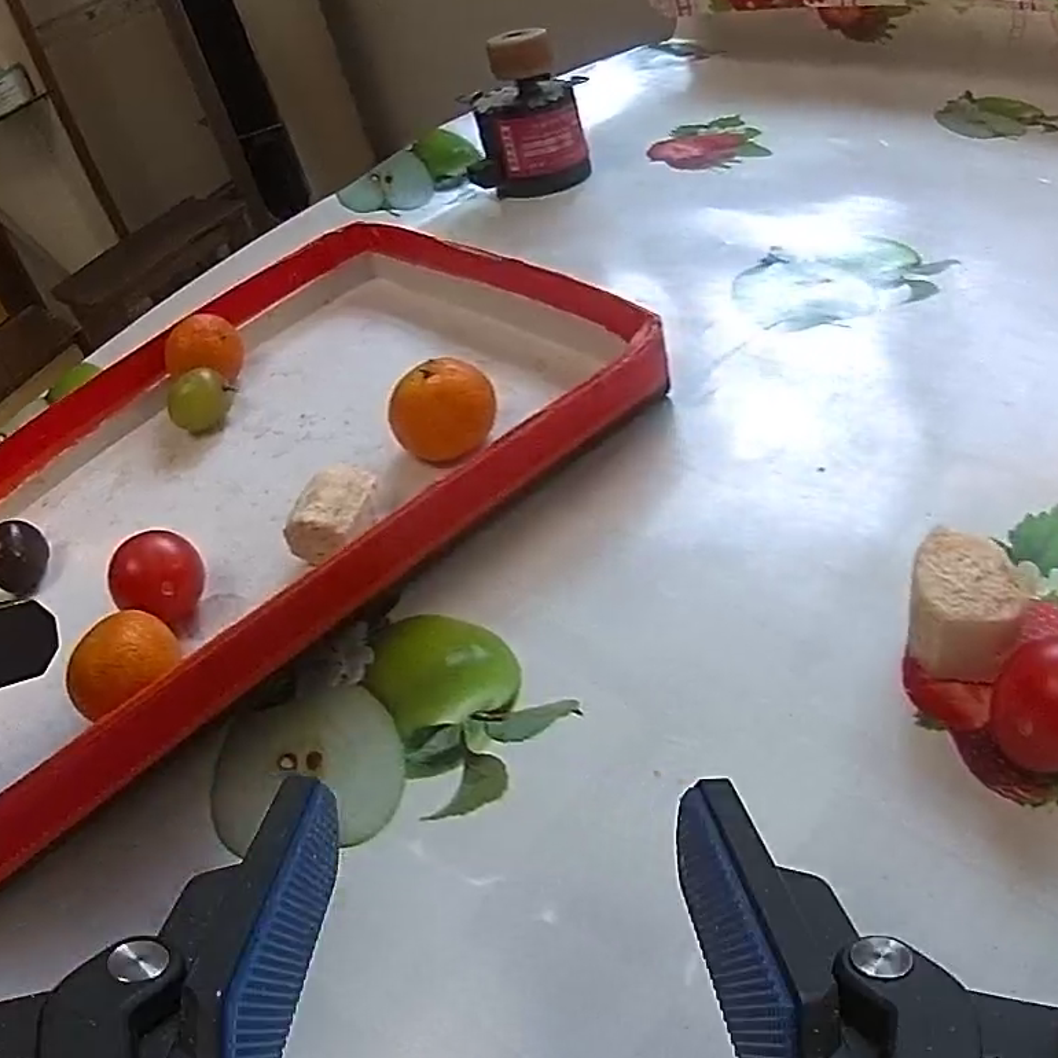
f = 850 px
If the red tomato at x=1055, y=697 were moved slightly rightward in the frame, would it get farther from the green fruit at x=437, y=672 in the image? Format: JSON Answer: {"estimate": "yes"}
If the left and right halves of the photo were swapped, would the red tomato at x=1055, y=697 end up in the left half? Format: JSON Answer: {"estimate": "yes"}
